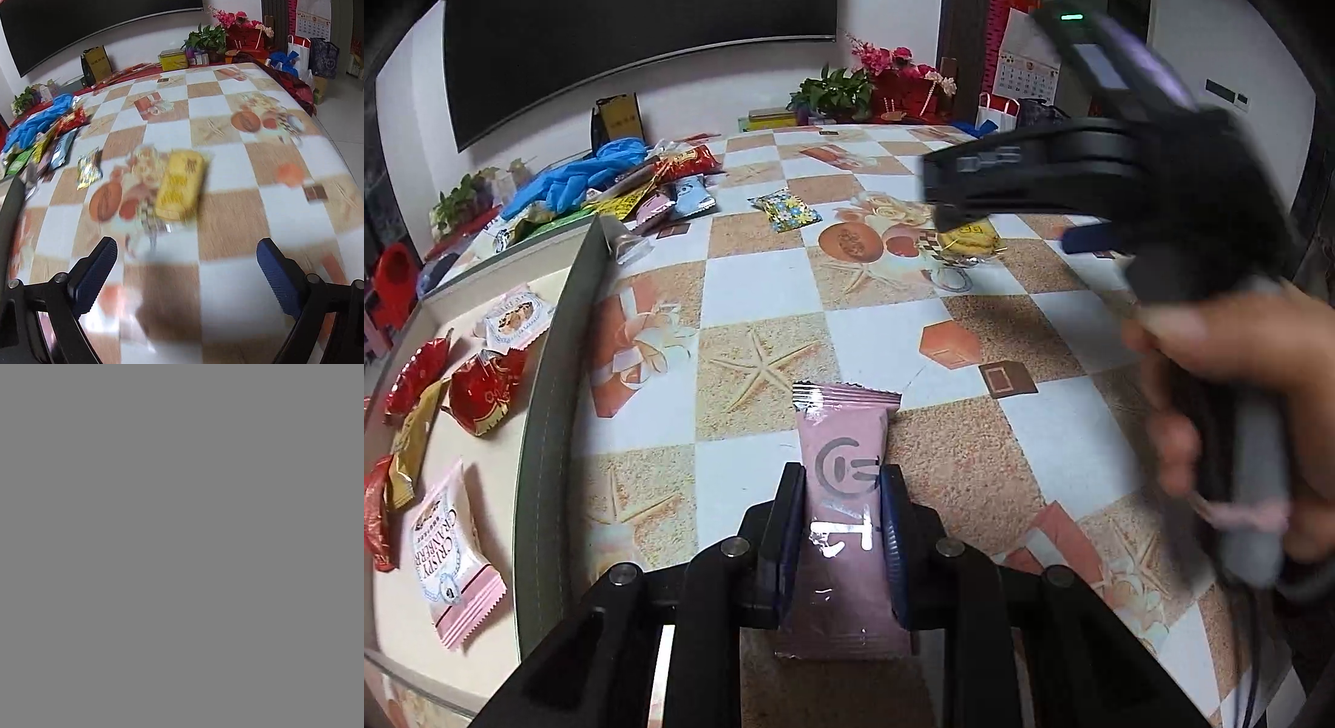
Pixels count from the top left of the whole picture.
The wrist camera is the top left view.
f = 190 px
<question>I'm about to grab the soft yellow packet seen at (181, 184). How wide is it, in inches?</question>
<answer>1.5in.</answer>
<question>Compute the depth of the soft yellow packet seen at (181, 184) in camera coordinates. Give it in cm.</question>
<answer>16.9cm.</answer>
